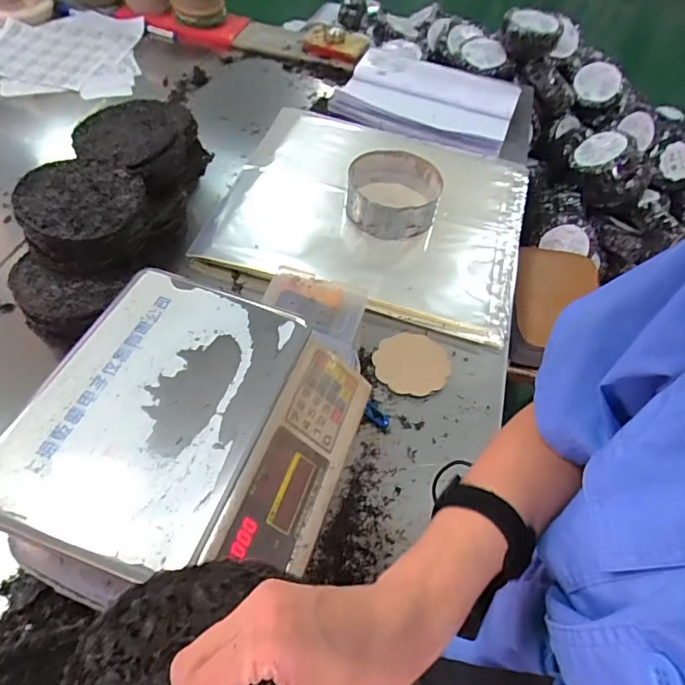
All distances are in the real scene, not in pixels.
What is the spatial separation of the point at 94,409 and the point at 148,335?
10.2cm

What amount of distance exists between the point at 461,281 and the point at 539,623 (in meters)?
0.751

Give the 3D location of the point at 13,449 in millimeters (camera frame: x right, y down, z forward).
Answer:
(-312, 101, 477)

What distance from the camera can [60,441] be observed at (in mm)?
494

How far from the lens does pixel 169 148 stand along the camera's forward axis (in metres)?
1.028

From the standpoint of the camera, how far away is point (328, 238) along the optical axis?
1115 mm

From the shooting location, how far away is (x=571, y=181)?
5.984 ft

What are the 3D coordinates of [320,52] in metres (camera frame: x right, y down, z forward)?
(-0.071, -0.919, 1.594)

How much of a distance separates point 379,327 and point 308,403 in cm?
41.3

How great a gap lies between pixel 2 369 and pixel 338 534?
648mm

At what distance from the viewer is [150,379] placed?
544mm

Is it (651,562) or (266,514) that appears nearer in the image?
(651,562)

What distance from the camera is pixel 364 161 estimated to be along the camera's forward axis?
1149 mm

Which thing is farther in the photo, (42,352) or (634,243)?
(634,243)

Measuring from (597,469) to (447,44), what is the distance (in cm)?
216.3

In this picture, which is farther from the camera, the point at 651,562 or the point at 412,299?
the point at 412,299

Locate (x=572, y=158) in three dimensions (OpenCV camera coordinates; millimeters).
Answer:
(826, -659, 1805)

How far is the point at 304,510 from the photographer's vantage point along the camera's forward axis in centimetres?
55.5

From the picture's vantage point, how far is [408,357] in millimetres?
951

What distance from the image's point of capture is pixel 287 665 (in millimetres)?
222

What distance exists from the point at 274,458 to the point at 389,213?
66.7cm

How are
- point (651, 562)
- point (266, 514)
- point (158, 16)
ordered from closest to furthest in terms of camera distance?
1. point (651, 562)
2. point (266, 514)
3. point (158, 16)

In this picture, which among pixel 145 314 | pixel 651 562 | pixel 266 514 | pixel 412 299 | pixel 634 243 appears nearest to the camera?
pixel 651 562
